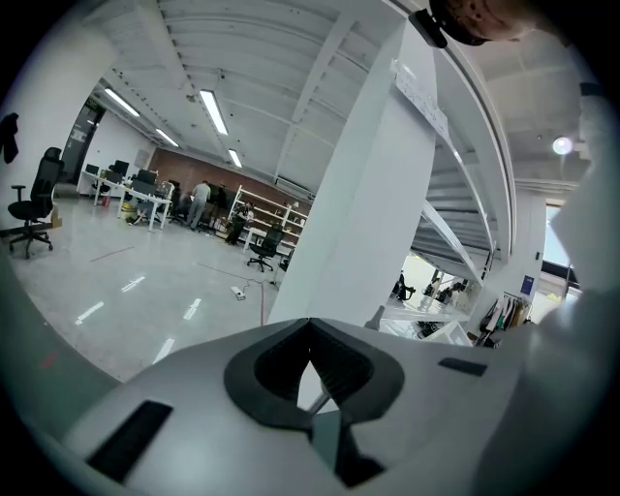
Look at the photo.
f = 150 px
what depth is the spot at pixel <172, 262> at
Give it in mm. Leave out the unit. 2025
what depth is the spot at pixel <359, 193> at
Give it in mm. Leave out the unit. 251
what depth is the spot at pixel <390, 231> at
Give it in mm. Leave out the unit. 293
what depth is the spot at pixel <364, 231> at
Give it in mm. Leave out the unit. 271
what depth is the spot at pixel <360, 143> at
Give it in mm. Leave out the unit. 285
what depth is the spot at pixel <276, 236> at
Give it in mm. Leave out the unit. 3741
